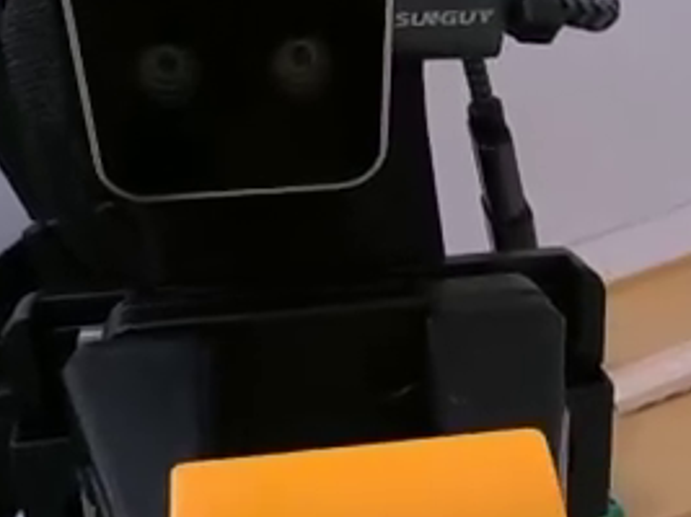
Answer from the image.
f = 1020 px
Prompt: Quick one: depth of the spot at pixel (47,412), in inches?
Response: Depth: 6.8 in.

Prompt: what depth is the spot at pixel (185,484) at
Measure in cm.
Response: Roughly 8.3 cm from the viewpoint.

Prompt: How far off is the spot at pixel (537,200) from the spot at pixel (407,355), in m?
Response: Approximately 0.696 m.

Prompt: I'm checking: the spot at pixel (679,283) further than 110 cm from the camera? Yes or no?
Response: no

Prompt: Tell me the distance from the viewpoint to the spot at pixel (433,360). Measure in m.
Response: I'd estimate 0.148 m.

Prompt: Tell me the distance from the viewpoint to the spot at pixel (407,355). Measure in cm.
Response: Close to 15.9 cm.

